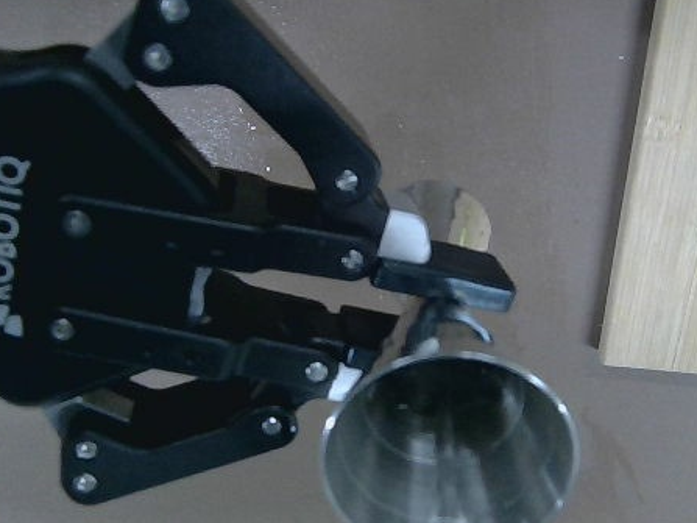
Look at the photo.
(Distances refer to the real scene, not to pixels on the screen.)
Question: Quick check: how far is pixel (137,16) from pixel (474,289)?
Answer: 9.2 centimetres.

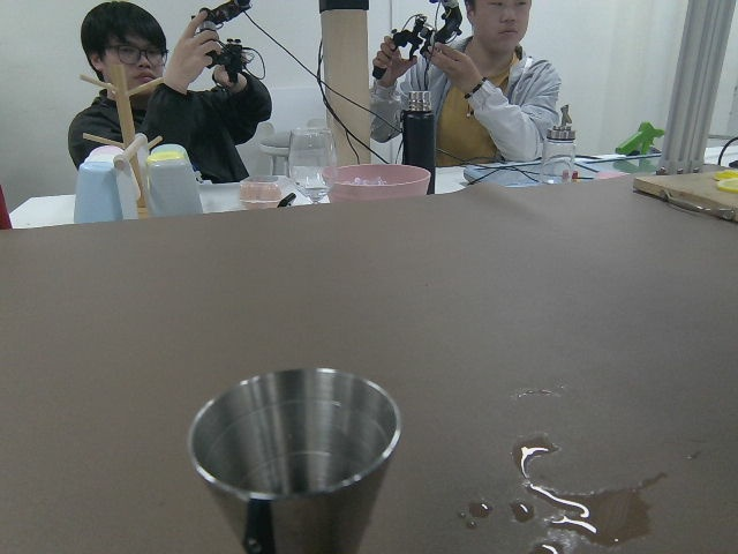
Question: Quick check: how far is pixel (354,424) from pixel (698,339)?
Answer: 34.5 centimetres.

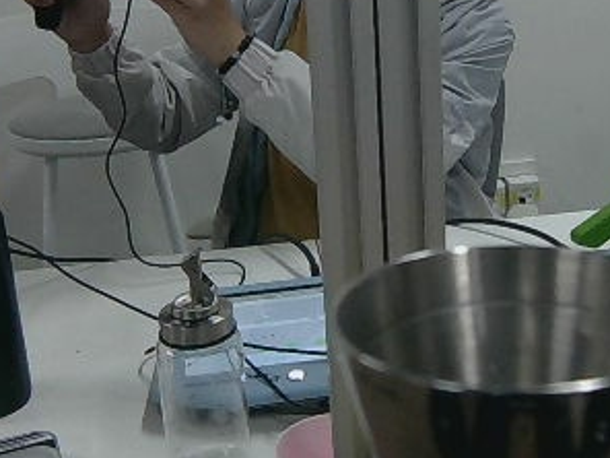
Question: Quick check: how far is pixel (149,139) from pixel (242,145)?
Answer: 14.1 centimetres.

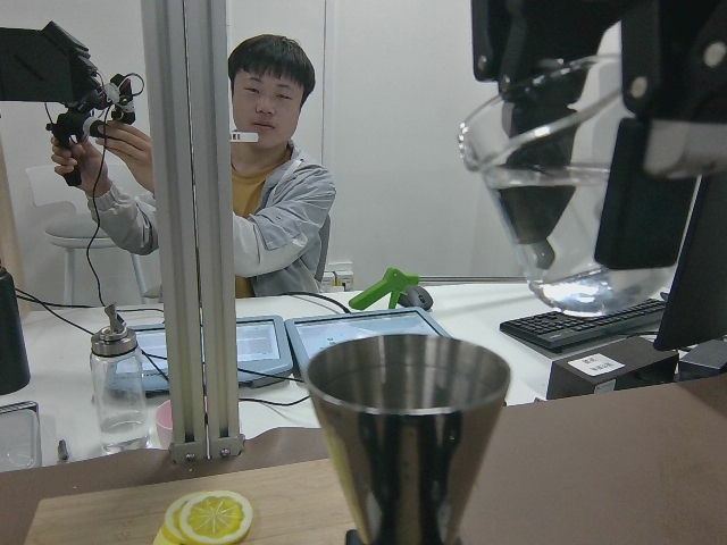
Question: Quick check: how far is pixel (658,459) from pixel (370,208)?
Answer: 211.6 centimetres.

